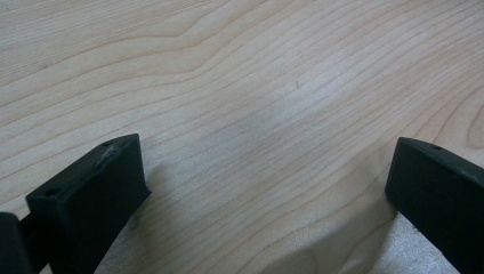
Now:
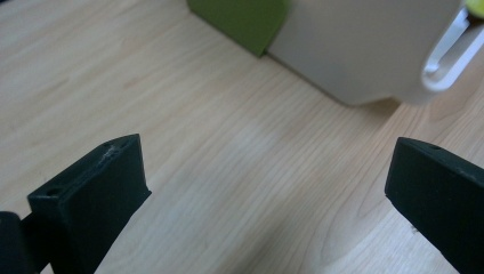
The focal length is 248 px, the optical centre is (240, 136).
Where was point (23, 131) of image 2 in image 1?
out of view
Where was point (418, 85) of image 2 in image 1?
out of view
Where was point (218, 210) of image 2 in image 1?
[318, 54]
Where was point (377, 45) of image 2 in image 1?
out of view
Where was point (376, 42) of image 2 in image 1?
out of view
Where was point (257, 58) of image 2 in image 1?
out of view
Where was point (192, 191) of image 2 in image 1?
[284, 26]
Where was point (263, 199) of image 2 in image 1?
[382, 55]
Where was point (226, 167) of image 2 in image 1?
[334, 11]
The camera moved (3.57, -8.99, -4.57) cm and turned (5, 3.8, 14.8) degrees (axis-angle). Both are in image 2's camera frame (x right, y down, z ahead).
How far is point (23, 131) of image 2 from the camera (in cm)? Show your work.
Match in image 1: out of view, so can't triangulate
Depth by eye: about 21.7 cm
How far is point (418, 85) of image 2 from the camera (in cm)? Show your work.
Match in image 1: out of view, so can't triangulate
Depth by eye: about 14.9 cm
